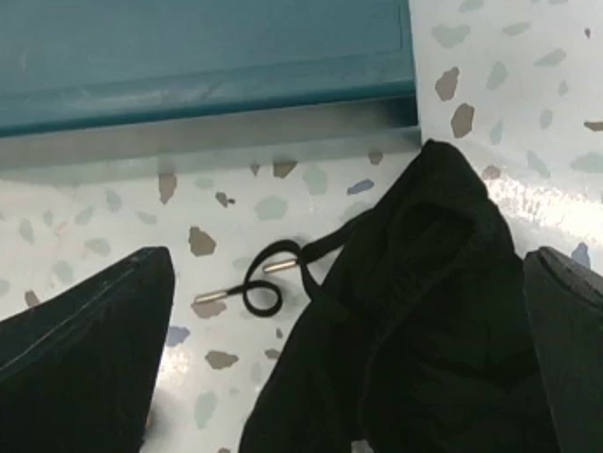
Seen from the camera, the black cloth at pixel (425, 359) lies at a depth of 35.3 cm.
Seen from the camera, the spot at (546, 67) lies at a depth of 37.8 cm.
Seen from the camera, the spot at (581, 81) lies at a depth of 37.4 cm.
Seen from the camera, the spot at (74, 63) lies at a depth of 25.9 cm.
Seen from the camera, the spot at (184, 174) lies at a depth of 41.8 cm.
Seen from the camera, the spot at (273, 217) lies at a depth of 40.7 cm.
